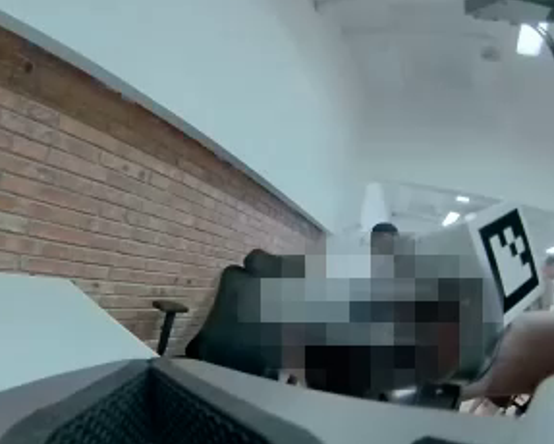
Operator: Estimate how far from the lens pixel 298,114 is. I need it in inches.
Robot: Around 74.8 in.
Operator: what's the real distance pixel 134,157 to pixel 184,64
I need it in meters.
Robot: I'd say 0.392 m.
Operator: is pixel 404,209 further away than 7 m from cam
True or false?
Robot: False.
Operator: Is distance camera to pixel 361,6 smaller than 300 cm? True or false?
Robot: True.
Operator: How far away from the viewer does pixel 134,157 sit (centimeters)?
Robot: 97.9 cm.
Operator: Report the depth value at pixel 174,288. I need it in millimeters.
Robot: About 1348 mm from the camera.
